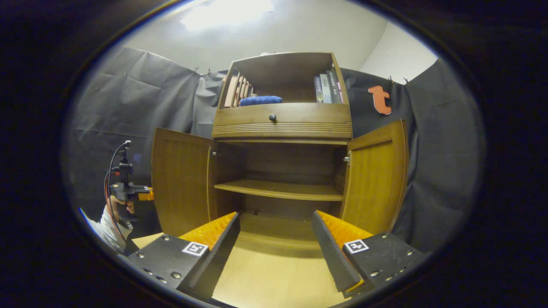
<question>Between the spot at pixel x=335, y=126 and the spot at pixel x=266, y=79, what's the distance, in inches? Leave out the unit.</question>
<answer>26.7</answer>
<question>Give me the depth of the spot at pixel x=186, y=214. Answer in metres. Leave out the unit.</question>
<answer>0.376</answer>
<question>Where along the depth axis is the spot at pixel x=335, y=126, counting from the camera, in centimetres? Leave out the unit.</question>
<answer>42.5</answer>
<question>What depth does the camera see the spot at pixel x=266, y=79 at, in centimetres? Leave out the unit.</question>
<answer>81.0</answer>
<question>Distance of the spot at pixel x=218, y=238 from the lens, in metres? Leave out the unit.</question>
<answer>0.088</answer>
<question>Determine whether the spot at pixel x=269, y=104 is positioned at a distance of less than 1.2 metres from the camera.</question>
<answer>Yes.</answer>
